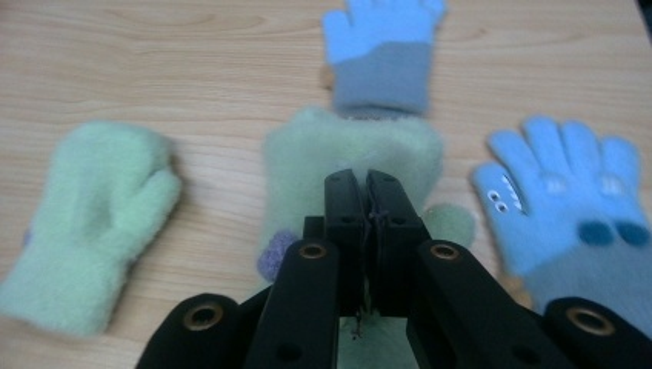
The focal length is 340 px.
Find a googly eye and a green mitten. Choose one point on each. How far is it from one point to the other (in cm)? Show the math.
Googly eye: at (494, 196), depth ≈ 17.6 cm
Green mitten: at (114, 185), depth ≈ 17.5 cm
Offset across the image ≈ 20.0 cm
Depth offset = 17.6 - 17.5 = 0.1 cm
Straight-line distance = √(offset across the image² + depth offset²) = √(20.0² + 0.1²) = 20.0 cm
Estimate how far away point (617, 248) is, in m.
0.15
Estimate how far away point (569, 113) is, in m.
0.20
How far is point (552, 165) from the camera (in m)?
0.18
